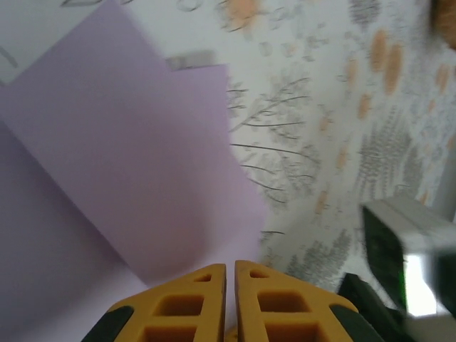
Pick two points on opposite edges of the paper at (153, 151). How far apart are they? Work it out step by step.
True span ≈ 6.4 cm
Edges: (83, 212), (225, 90)
Span in the image = sqrt((225 - 83)^2 + (212 - 90)^2) = 187 px
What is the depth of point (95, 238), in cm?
8.5
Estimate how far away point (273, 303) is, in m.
0.072
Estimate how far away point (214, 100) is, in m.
0.104
